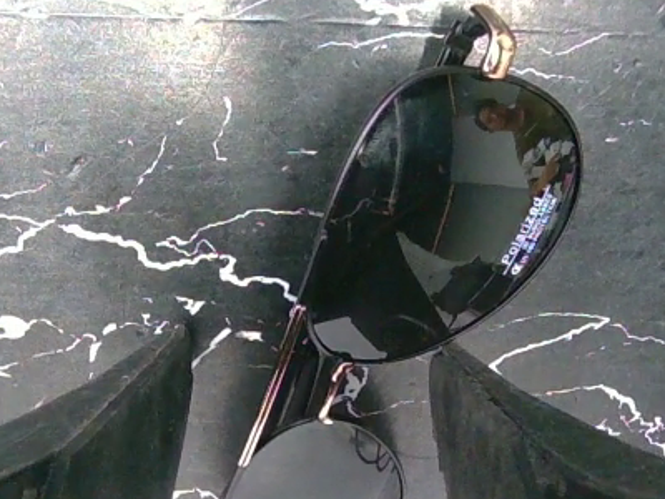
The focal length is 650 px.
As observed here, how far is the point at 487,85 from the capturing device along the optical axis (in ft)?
0.38

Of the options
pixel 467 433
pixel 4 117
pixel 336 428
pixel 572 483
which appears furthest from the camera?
pixel 336 428

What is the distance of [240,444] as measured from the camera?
16.2 centimetres

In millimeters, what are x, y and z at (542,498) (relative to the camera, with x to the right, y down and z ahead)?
(24, 28, 74)

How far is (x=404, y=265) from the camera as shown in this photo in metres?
0.12

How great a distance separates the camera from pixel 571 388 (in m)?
0.16

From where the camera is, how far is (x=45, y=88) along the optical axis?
5.10 inches

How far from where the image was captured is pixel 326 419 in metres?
0.15

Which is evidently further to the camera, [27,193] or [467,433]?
[27,193]

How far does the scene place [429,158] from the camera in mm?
116

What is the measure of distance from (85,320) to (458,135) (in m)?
0.09

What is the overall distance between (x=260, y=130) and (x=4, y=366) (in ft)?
0.27

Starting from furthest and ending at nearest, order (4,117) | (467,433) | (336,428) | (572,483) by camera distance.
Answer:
(336,428) > (4,117) > (467,433) > (572,483)

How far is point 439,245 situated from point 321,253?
23 millimetres

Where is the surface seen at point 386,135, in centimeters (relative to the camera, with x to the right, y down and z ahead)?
(0.9, -1.9, 11.3)

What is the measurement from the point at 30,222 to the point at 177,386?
48 millimetres

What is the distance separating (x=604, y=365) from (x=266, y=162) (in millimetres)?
96

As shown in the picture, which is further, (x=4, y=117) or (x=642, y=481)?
(x=4, y=117)

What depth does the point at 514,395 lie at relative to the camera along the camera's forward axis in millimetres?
108

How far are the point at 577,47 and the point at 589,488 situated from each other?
9.7cm

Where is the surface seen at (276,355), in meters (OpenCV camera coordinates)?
(-0.013, 0.025, 0.154)

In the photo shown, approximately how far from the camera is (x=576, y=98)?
13.8 cm

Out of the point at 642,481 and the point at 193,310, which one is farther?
the point at 193,310
